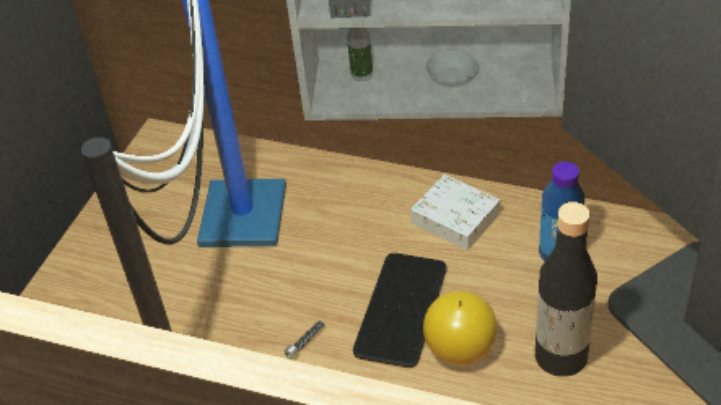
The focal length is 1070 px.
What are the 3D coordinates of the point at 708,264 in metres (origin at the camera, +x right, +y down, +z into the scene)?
(0.369, 0.066, 1.113)

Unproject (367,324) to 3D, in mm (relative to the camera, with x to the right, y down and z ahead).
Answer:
(8, 141, 1240)

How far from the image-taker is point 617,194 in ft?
7.938

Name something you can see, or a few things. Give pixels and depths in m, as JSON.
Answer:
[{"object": "bottle", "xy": [567, 296], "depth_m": 1.079}, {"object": "phone", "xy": [399, 309], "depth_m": 1.251}, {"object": "box", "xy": [454, 212], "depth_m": 1.328}]

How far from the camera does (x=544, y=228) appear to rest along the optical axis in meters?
1.258

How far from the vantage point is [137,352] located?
0.501m

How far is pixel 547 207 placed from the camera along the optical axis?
1.228 m

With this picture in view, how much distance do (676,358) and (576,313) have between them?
15.6 cm

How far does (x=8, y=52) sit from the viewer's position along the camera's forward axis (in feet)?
4.396

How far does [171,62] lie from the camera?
2888 mm

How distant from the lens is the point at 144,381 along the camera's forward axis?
50.7cm

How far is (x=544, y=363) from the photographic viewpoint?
3.856ft
